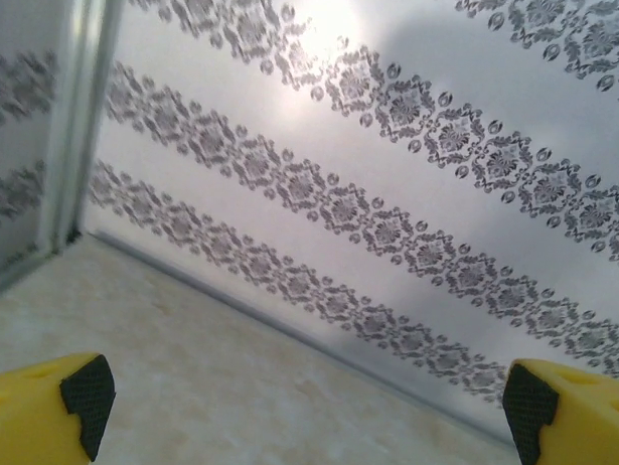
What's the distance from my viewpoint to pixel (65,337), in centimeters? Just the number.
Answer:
42.2
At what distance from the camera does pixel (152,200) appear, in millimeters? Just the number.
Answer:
524
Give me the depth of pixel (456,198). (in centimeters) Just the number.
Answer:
44.9
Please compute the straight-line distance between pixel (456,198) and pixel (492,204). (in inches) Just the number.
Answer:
1.6
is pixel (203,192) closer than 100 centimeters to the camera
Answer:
yes
